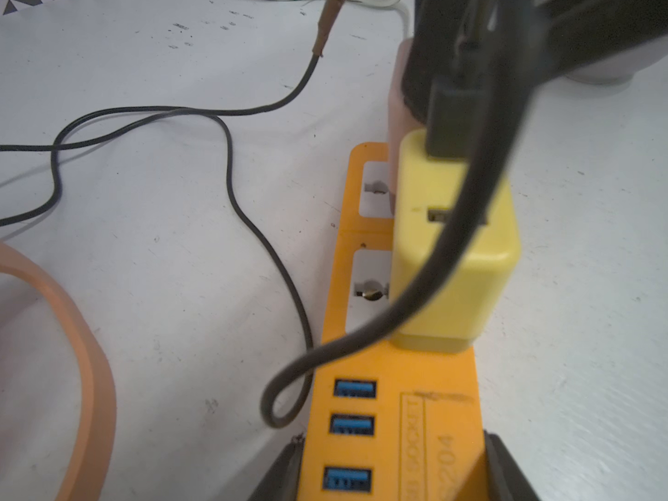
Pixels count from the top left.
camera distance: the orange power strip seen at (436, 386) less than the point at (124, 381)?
Yes.
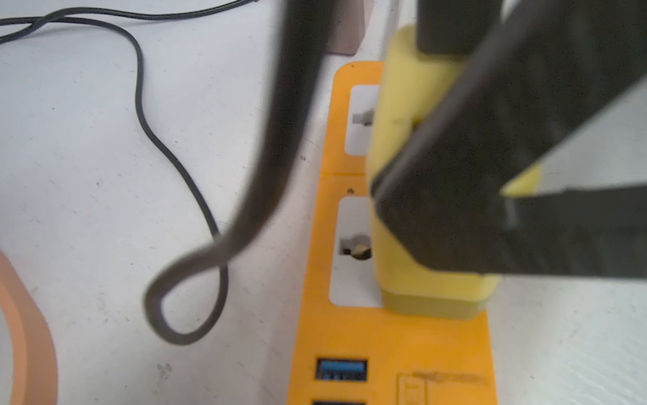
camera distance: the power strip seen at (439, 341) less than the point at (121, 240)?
Yes.
